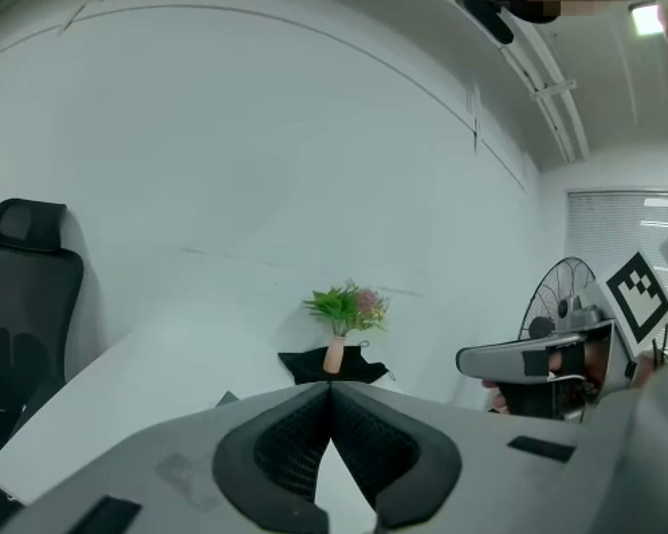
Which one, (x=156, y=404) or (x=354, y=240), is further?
(x=354, y=240)

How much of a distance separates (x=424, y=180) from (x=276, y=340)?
92.7 centimetres

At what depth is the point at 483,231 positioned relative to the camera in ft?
3.544

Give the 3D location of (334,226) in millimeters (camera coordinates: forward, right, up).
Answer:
(718, 3, 147)

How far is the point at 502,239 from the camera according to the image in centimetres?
117.8

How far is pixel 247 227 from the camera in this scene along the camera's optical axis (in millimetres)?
604

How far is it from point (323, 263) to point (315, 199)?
8.90 inches

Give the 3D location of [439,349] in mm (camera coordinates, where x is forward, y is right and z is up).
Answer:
(991, 582, -444)

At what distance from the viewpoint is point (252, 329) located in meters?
0.627

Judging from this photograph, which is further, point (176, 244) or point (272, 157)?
point (272, 157)

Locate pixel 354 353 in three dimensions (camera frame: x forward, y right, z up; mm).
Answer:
(746, 84, -337)

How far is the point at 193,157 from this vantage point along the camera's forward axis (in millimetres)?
519

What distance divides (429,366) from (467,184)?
1.035 metres

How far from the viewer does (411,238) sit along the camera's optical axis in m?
0.857

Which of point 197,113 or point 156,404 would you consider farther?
point 197,113

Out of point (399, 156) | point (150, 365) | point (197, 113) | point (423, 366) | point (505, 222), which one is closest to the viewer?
point (150, 365)

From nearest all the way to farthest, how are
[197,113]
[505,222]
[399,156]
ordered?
1. [197,113]
2. [399,156]
3. [505,222]

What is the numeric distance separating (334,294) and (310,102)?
0.704 m

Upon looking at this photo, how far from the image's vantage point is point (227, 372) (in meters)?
0.461

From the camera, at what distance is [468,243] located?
3.358 ft

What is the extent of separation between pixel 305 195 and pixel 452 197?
2.535ft

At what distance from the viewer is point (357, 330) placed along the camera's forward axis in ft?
2.572

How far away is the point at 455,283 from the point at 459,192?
0.489 metres
